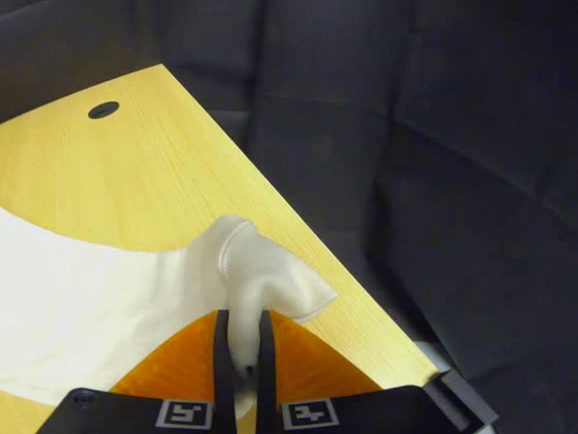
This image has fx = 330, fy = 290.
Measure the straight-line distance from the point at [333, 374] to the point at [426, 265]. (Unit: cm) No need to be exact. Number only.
59
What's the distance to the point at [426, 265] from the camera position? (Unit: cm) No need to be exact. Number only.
61
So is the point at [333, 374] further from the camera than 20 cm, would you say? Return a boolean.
false
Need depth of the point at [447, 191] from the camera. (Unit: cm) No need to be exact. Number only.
51
